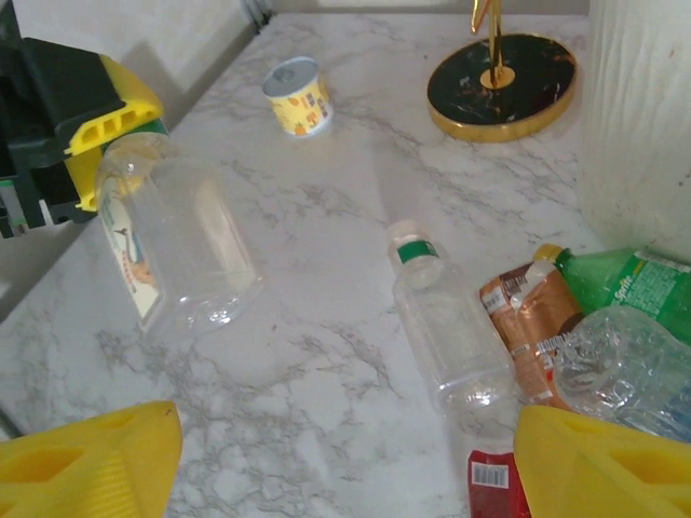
For my lab report, what is the width of the labelled bottle at (461, 355)?
5.6 cm
How far from the camera would you say the green bottle at (644, 281) is?
26.5 cm
Depth of the labelled bottle at (461, 355) from the viewer?
27.4 cm
